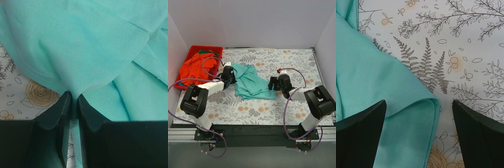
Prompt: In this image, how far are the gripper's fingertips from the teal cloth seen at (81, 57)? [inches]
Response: 1.5 inches in a straight line.

